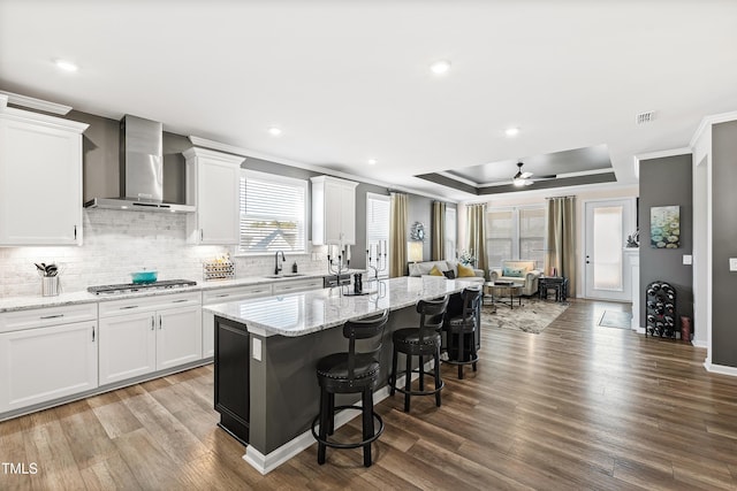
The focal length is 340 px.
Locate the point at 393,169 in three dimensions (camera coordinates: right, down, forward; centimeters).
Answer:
(45, -139, 621)

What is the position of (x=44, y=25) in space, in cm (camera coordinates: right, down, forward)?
(-205, -139, 214)

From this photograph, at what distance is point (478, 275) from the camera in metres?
9.30

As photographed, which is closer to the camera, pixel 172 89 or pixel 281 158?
pixel 172 89

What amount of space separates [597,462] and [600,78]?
289 centimetres

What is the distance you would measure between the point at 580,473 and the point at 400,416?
128cm

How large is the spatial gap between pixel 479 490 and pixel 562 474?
575mm

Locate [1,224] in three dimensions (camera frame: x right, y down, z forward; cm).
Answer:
(-316, -18, 292)

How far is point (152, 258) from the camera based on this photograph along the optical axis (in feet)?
13.3

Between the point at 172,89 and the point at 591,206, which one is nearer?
the point at 172,89

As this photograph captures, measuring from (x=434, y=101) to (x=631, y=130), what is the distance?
2.63 meters

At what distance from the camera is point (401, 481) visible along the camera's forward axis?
6.73ft

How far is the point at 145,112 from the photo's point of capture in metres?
3.53

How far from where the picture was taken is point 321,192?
18.7 ft

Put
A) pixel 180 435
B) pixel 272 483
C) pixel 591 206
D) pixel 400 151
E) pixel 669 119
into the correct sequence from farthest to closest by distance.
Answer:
pixel 591 206, pixel 400 151, pixel 669 119, pixel 180 435, pixel 272 483

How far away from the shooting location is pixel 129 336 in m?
3.38

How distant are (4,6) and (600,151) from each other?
24.9 feet

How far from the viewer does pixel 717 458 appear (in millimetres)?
2266

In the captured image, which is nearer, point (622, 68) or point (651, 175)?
point (622, 68)

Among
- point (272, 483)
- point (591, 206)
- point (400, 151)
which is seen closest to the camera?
point (272, 483)

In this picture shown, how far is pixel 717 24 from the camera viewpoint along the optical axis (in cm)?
212

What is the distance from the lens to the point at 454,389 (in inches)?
132

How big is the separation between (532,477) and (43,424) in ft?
12.0
